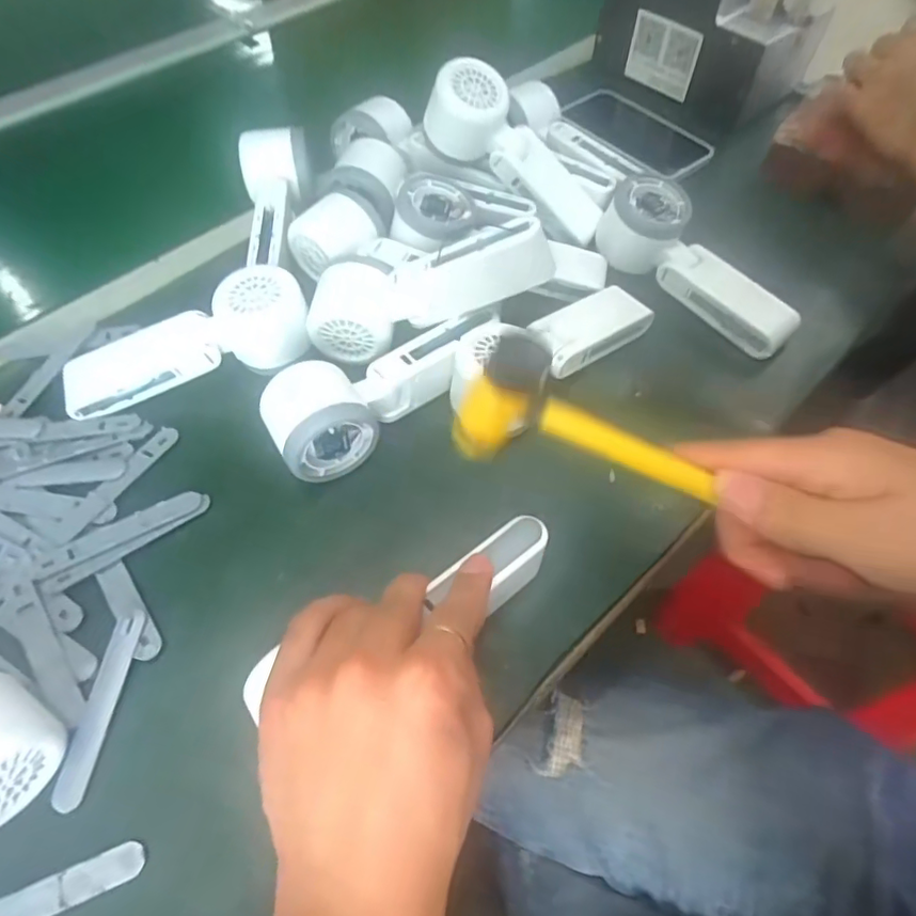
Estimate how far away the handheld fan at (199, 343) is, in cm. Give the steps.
Edges: (62, 374), (307, 307)
Real span ~ 17.2 cm
Span in the image = sqrt((307 - 62)**2 + (374 - 307)**2) = 254 px
Focal length ~ 600 px
Distance from the camera = focal length * real span / span in the image = 600 * 17.2 / 254 = 40.6 cm
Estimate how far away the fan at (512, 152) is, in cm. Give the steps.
Edges: (431, 93), (601, 209)
Real span ~ 16.2 cm
Span in the image = sqrt((601 - 431)**2 + (209 - 93)**2) = 206 px
Distance from the camera = focal length * real span / span in the image = 600 * 16.2 / 206 = 47.2 cm
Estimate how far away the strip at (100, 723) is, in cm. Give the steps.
Edges: (136, 610), (61, 814)
Real span ~ 11.0 cm
Span in the image = sqrt((136 - 61)**2 + (814 - 610)**2) = 217 px
Distance from the camera = focal length * real span / span in the image = 600 * 11.0 / 217 = 30.4 cm
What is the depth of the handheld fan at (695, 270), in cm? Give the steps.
Edges: (609, 202), (799, 324)
Real span ~ 16.9 cm
Span in the image = sqrt((799 - 609)**2 + (324 - 202)**2) = 226 px
Distance from the camera = focal length * real span / span in the image = 600 * 16.9 / 226 = 44.9 cm
